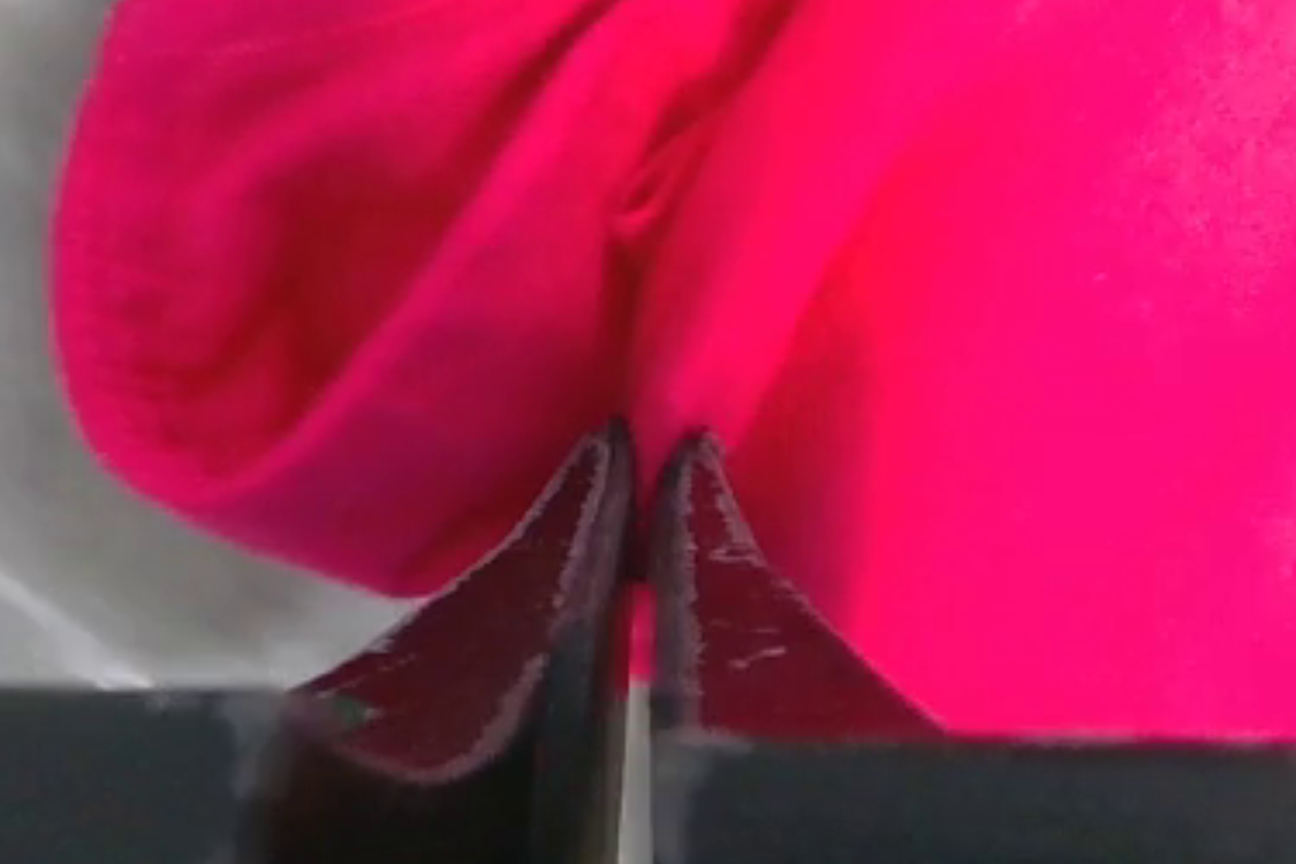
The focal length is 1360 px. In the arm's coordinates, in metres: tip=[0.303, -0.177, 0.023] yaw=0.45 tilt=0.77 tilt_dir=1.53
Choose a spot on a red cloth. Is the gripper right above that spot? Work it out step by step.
Red cloth: pixel (1093, 8)
Going straight down, the gripper lands at: (617, 441)
Error right in the image ≈ 0.061 m
Error up in the image ≈ 0.050 m
Image right, in the arm's axes = (cos(yaw), sin(yaw)) = (cos(0.45), sin(0.45)) = (0.900, 0.435)
Image up, in the arm's axes = (-sin(yaw), cos(yaw)) = (-0.435, 0.900)
Move = error right × image right + error up × image up = 0.061 × (0.900, 0.435) + 0.050 × (-0.435, 0.900) = (0.033, 0.072) m
New position = tip + move = (0.303, -0.177) + (0.033, 0.072) = (0.336, -0.105) m
Distance to move = √(0.033² + 0.072²) = 0.079 m
Lined up (within 0.02 m)? 0.079 ≥ 0.02, so no
